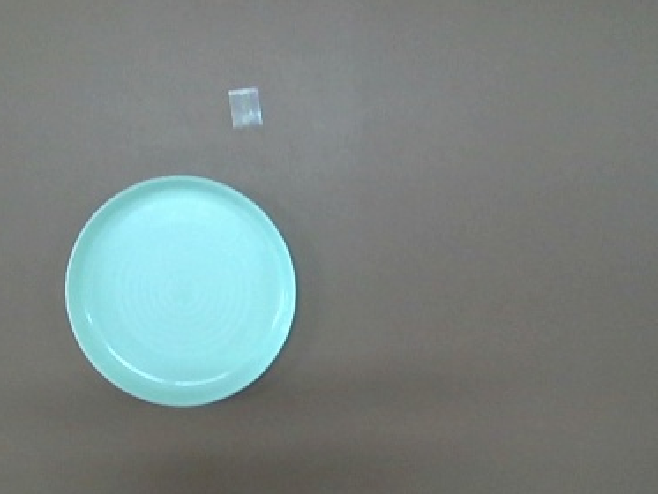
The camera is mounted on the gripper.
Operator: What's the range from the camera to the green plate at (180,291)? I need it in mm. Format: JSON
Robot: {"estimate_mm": 549}
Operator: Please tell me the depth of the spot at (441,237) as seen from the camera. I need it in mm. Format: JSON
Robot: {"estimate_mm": 571}
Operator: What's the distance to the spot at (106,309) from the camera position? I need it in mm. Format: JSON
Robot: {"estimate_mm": 544}
